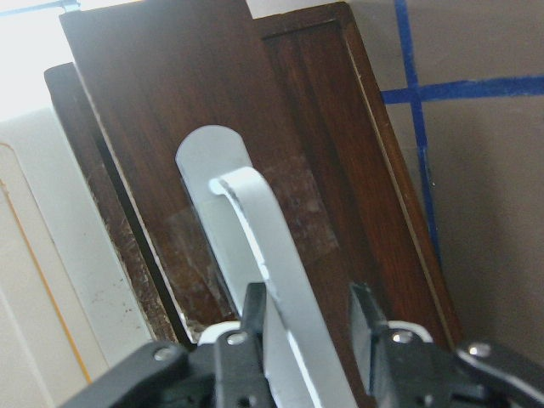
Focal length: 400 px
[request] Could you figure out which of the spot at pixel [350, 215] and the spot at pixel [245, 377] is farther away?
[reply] The spot at pixel [350, 215]
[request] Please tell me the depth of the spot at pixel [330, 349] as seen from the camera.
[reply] 16.1cm
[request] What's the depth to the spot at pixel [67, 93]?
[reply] 22.0cm
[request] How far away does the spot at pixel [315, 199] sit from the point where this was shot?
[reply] 23.3cm
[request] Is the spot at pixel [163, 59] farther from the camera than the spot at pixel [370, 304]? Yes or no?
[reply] Yes
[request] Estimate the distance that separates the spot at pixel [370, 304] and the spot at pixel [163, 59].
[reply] 14.6cm
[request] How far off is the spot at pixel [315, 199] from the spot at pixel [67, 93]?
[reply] 15.1cm
